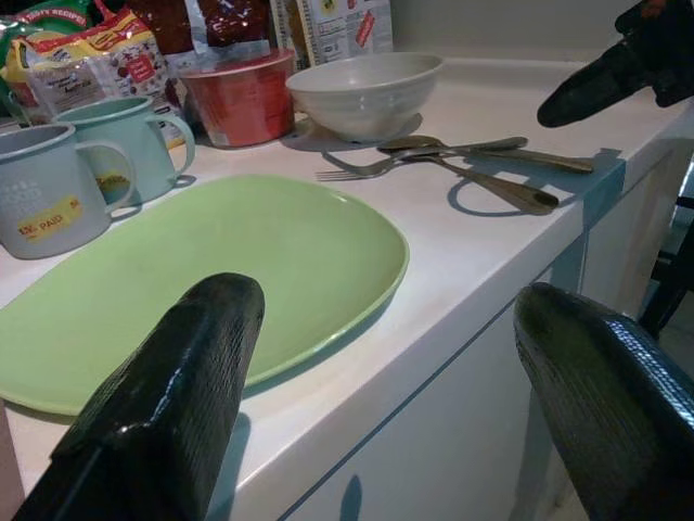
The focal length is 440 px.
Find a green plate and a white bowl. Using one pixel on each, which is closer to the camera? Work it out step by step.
Green plate: pixel (326, 257), depth ~ 27.6 cm
White bowl: pixel (362, 97), depth ~ 38.0 cm
Compare the depths: 27.6 < 38.0
Closer to the camera: green plate
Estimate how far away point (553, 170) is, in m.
0.34
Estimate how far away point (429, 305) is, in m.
0.23
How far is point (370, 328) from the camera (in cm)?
22.0
